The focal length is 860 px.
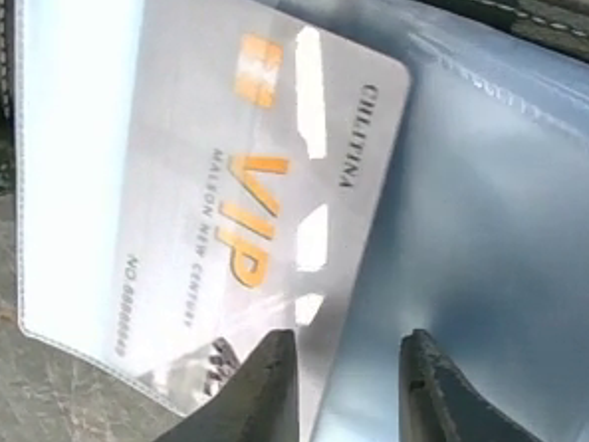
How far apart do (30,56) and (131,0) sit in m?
0.028

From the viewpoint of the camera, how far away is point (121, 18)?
0.161 m

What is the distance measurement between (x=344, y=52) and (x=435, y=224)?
0.104 ft

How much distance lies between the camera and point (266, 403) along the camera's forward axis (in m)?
0.108

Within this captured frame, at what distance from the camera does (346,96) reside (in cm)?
14.1

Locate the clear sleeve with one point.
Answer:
[554,268]

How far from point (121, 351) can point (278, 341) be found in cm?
5.9

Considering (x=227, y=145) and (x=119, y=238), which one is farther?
(x=119, y=238)

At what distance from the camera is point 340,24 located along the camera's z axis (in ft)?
0.461

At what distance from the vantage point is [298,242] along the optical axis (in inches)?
6.05

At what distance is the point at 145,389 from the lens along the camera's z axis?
0.187 meters

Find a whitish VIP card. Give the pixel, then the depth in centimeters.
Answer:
[244, 217], 15.8 centimeters

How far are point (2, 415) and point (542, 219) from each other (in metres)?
0.169

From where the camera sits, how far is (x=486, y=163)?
13.4 centimetres

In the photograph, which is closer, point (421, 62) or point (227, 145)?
point (421, 62)

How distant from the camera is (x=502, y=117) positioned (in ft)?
0.428

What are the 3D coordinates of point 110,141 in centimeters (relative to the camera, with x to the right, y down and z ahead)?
(-3.6, -1.5, 17.1)

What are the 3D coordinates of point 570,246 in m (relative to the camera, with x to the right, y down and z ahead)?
(0.043, 0.004, 0.129)

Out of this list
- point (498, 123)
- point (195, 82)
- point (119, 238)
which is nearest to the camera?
point (498, 123)
